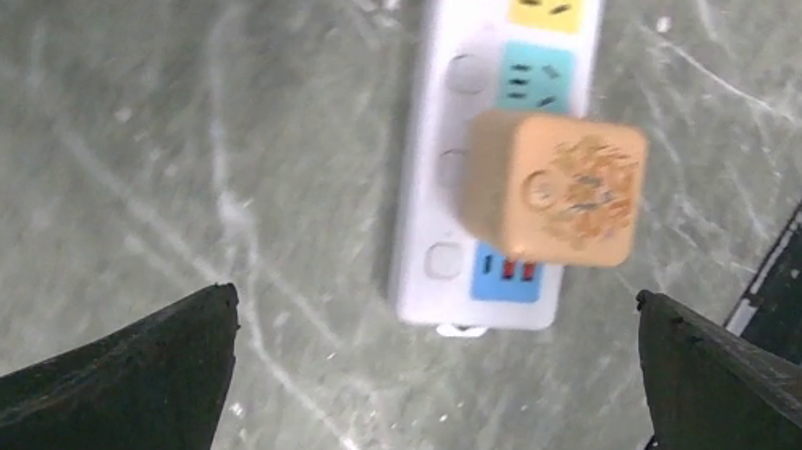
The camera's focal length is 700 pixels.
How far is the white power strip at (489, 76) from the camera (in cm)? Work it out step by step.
Physical span ≈ 8.0 cm
Opposite edges: (418, 66), (587, 91)
Apparent span = sqrt((587 - 418)^2 + (91 - 66)^2) = 171 px
Distance = focal length * physical span / apparent span = 700 * 8.0 / 171 = 32.7 cm
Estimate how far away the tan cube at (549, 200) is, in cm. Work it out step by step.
Physical span ≈ 5.5 cm
Opposite edges: (540, 261), (562, 116)
Apparent span = sqrt((562 - 540)^2 + (261 - 116)^2) = 147 px
Distance = focal length * physical span / apparent span = 700 * 5.5 / 147 = 26.2 cm
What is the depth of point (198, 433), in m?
0.13
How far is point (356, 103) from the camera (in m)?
0.32
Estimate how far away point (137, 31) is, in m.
0.29
